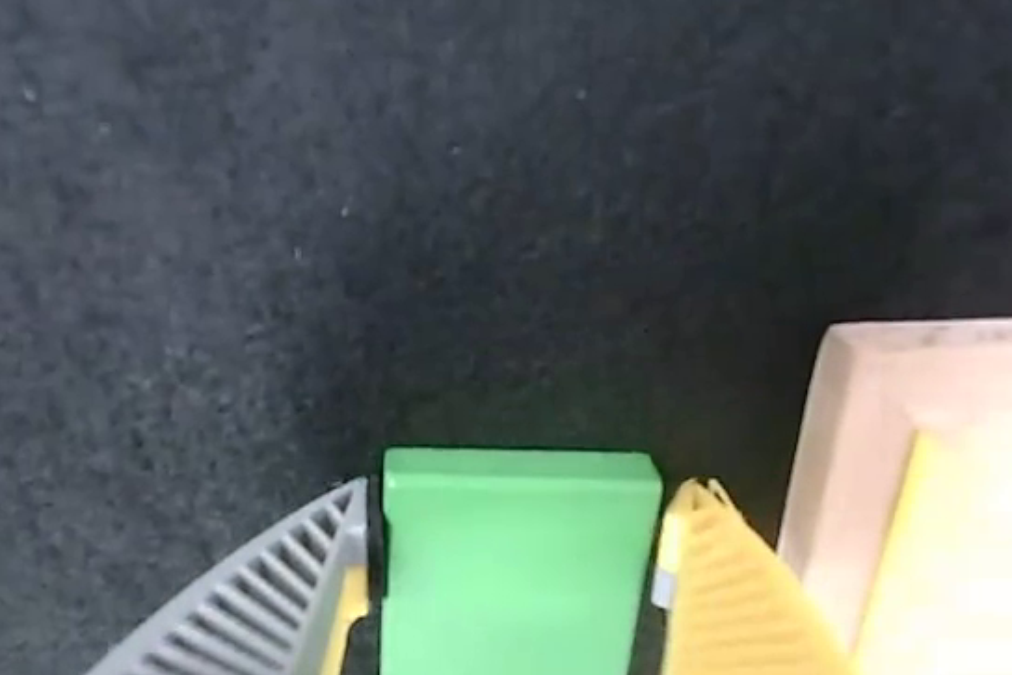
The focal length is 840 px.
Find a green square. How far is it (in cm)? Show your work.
Location: (519, 547)
Edge pixels: (389, 567), (644, 573)
Span in the image = √((644 - 389)² + (573 - 567)²) = 255 px
True span ≈ 3.3 cm
Depth = focal length · true span / span in the image = 840 · 3.3 / 255 = 10.9 cm
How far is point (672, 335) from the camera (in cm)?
9.9
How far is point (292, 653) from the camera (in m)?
0.091
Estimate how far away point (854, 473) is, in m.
0.103
